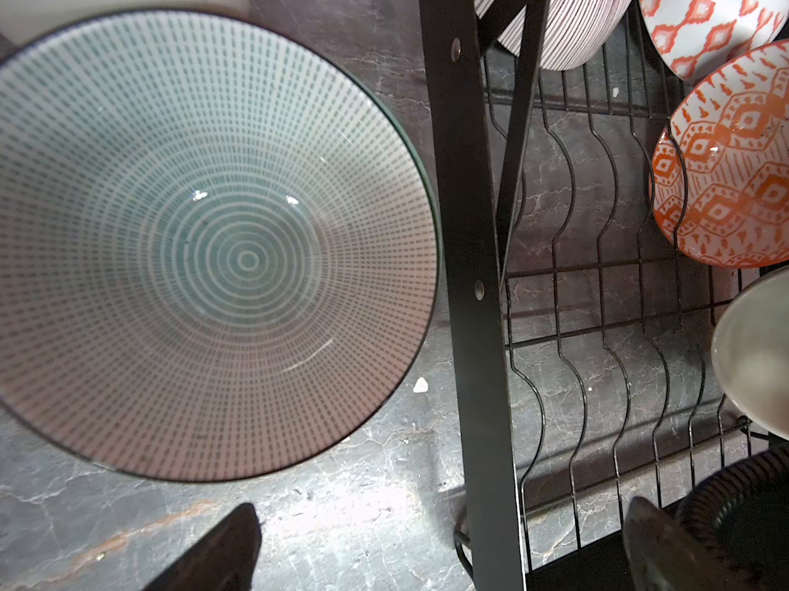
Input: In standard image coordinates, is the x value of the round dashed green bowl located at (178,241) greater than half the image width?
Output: no
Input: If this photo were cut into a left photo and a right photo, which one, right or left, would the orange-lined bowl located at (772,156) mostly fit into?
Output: right
